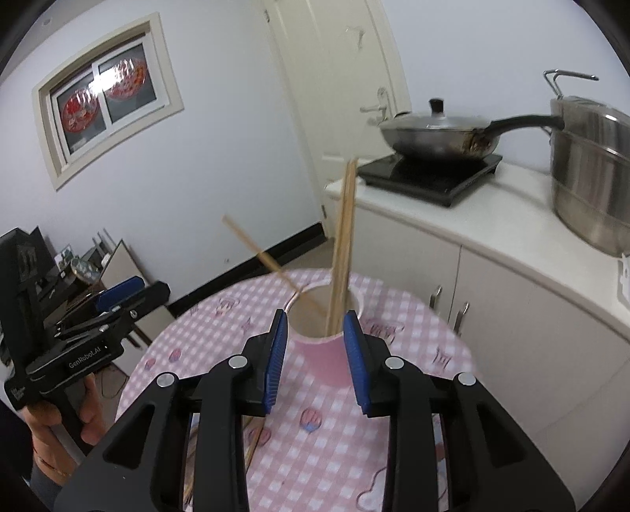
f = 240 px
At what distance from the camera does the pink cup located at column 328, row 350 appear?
The depth is 0.209 meters.
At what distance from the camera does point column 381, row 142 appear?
The depth is 0.993 meters.
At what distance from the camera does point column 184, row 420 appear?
The depth is 0.060 meters.
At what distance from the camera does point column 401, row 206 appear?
The depth is 0.453 meters.
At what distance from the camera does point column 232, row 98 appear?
The depth is 1.262 meters.
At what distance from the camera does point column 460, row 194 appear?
The depth is 0.438 meters.
